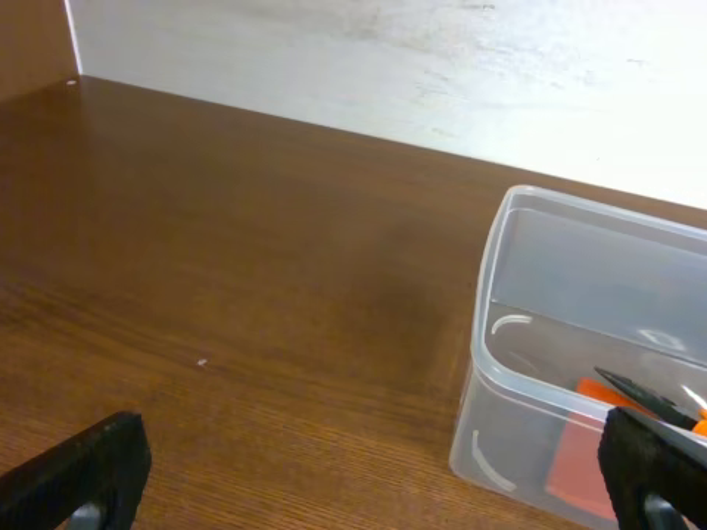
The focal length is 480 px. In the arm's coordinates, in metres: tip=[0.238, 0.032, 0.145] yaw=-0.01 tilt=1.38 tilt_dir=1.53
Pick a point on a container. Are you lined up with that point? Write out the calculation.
Container: at (644, 296)
Where the gripper would land, going straight down: below the picture
Error right in the picture ≈ 0.213 m
Error up in the picture ≈ 0.210 m
Picture right, in the arm's axes = (cos(yaw), sin(yaw)) = (cos(-0.01), sin(-0.01)) = (1.000, -0.010)
Picture up, in the arm's axes = (-sin(yaw), cos(yaw)) = (0.010, 1.000)
Move = error right × picture right + error up × picture up = 0.213 × (1.000, -0.010) + 0.210 × (0.010, 1.000) = (0.215, 0.208) m
Target = tip + move = (0.238, 0.032) + (0.215, 0.208) = (0.453, 0.240) m
Distance to move = √(0.215² + 0.208²) = 0.299 m
Lined up (within 0.02 m)? 0.299 ≥ 0.02, so no
